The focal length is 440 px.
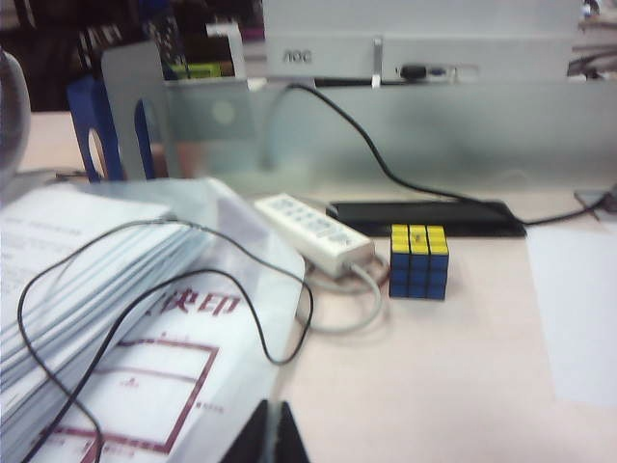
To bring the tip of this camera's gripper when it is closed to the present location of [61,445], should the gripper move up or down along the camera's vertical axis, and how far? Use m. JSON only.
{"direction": "down", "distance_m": 0.103}

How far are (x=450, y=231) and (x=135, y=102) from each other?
446mm

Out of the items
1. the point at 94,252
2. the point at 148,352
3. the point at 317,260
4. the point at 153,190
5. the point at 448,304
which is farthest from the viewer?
the point at 153,190

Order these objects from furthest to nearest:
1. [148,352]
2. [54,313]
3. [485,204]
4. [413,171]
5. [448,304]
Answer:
1. [413,171]
2. [485,204]
3. [448,304]
4. [148,352]
5. [54,313]

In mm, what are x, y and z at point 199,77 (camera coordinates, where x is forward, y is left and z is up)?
(851, 228, 300)

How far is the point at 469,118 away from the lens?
0.65 metres

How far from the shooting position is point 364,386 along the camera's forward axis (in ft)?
1.20

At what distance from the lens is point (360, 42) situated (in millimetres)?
787

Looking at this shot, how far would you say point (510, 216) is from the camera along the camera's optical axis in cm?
59.7

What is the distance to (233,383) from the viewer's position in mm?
344

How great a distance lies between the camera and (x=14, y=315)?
1.089 ft

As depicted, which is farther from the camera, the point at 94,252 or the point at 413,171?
the point at 413,171

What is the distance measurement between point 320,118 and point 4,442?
0.54 m

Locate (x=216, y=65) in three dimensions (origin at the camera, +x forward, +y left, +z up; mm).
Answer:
(880, 201, 336)

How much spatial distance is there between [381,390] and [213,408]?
0.442ft

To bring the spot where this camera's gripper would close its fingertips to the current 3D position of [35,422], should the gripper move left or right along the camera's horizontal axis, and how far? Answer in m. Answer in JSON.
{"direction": "left", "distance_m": 0.179}

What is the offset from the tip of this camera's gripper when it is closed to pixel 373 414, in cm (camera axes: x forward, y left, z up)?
(24.7, -5.3, -10.3)

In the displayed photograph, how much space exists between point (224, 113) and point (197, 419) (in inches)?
18.75

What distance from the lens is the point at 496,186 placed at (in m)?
0.70

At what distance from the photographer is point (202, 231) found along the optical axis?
1.554 feet

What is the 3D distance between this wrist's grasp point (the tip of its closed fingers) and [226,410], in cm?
25.5

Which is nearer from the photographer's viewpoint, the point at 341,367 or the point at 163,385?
the point at 163,385

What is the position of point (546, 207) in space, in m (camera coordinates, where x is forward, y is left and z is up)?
(0.645, -0.336, 0.037)

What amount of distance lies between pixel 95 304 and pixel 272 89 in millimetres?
413

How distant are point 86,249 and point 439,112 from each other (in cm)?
50.2

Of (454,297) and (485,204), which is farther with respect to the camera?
(485,204)

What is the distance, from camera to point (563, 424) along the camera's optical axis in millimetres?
325
